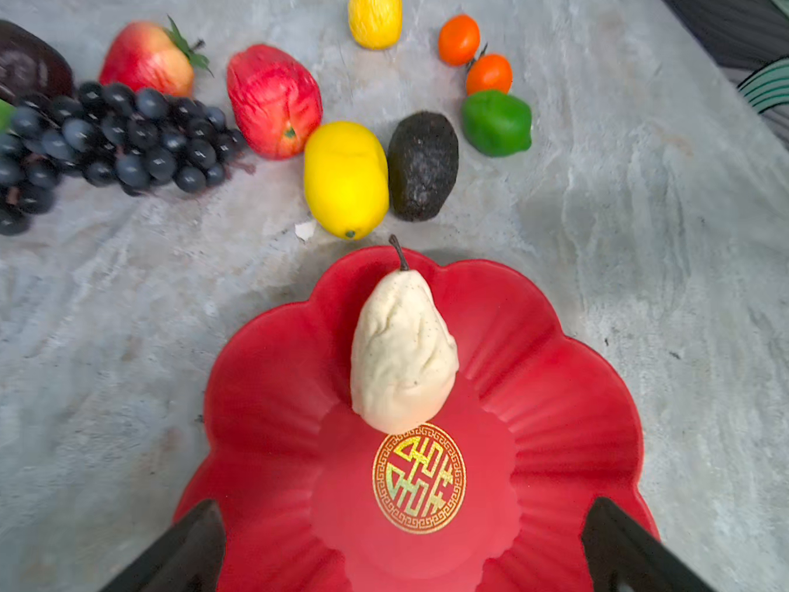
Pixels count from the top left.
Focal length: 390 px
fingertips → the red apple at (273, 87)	10.8 inches
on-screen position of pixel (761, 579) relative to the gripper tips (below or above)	Below
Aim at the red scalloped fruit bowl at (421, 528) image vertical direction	Down
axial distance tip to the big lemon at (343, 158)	8.5 inches
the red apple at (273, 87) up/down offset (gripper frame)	3.2 inches up
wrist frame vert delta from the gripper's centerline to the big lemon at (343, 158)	1.7 inches up
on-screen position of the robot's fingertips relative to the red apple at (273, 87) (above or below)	Below
